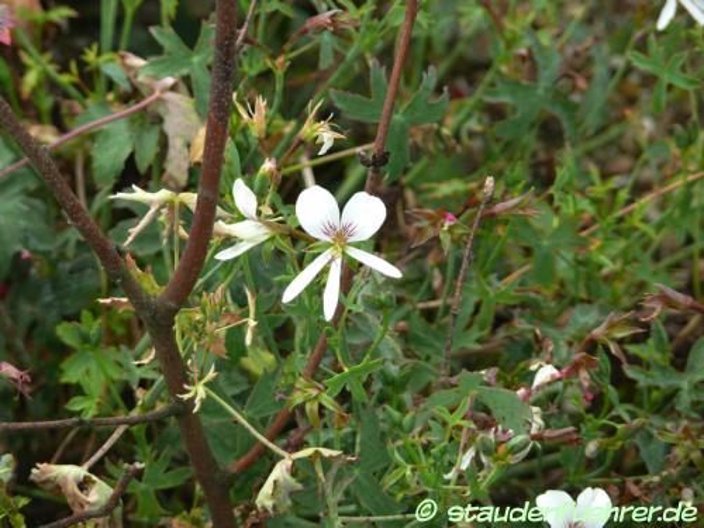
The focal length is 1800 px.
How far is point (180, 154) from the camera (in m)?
0.605
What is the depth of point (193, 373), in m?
0.488
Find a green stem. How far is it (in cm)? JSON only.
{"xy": [247, 424], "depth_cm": 48.7}
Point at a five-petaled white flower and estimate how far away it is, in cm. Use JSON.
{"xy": [338, 240], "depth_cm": 47.6}
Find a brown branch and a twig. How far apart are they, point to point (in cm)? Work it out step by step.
Brown branch: at (306, 375), depth: about 50.2 cm
Twig: at (465, 268), depth: about 51.9 cm
Difference across the image: about 5.4 cm
Depth difference = 51.9 - 50.2 = 1.7 cm
Straight-line distance = sqrt(difference across the image^2 + depth difference^2) = sqrt(5.4^2 + 1.7^2) = 5.7 cm
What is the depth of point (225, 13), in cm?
43.7
